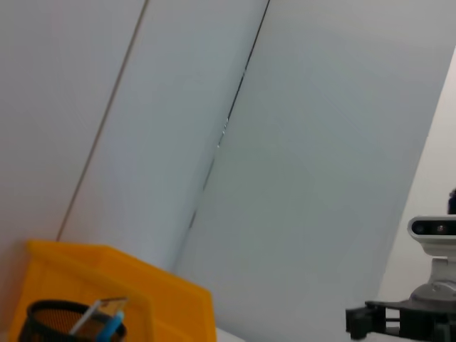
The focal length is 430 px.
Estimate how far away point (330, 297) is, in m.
0.849
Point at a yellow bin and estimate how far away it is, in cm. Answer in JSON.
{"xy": [83, 273], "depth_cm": 47.5}
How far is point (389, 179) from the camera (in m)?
0.849
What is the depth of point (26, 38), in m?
0.452
